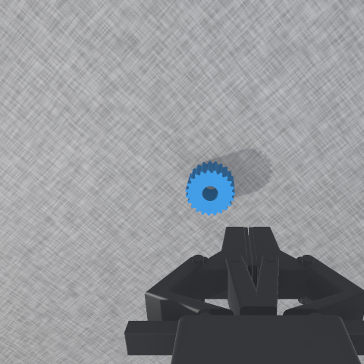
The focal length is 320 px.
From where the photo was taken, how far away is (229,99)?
0.696ft

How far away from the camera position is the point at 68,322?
0.30 m

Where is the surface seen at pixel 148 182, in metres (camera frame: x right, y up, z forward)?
(-0.024, 0.000, 0.241)

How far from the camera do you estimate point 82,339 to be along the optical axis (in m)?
0.30

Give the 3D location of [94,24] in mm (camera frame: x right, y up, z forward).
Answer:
(-52, 96, 207)

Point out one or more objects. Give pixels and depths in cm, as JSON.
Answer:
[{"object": "gear", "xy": [209, 195], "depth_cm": 22.5}]

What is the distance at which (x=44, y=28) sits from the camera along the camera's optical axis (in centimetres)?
21.2

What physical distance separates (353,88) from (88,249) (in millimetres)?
229

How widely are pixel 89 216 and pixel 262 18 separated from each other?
18.5 centimetres

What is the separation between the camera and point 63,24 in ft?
0.69

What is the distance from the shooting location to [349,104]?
0.663 feet

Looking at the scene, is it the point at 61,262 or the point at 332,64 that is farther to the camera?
the point at 61,262

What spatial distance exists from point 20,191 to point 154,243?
10.4 cm

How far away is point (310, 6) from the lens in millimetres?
186

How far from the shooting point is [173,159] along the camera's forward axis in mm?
232

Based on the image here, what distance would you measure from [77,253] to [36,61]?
143mm
